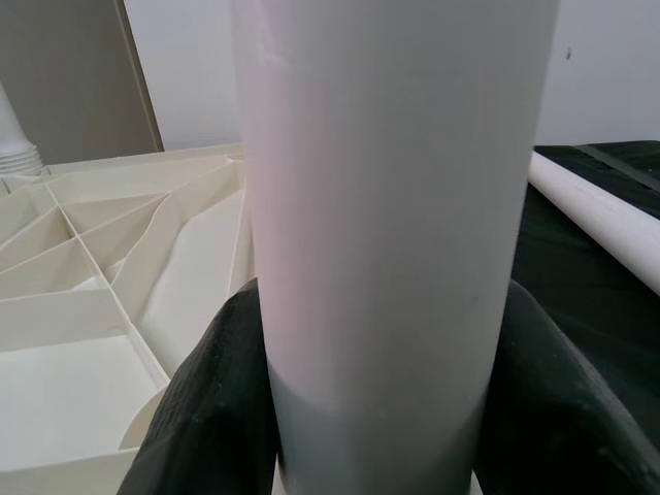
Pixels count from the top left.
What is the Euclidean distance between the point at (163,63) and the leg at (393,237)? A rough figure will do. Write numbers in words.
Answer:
fifty-three centimetres
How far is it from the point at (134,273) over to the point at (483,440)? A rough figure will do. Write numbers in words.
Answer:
twenty-nine centimetres
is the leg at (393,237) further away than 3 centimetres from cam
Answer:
yep
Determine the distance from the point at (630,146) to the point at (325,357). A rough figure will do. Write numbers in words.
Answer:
fifty-eight centimetres
